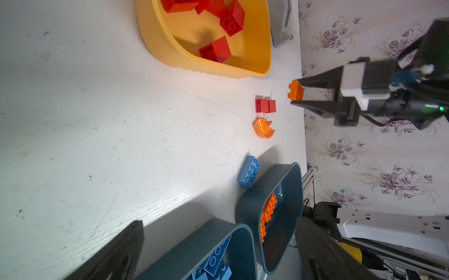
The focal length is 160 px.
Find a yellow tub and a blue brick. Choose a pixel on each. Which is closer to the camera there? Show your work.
Yellow tub: at (180, 25), depth: about 23.6 cm
Blue brick: at (251, 165), depth: about 35.1 cm
Depths: 23.6 < 35.1
Closer: yellow tub
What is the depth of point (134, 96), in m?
0.20
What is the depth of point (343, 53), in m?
0.63
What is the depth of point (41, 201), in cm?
14.0
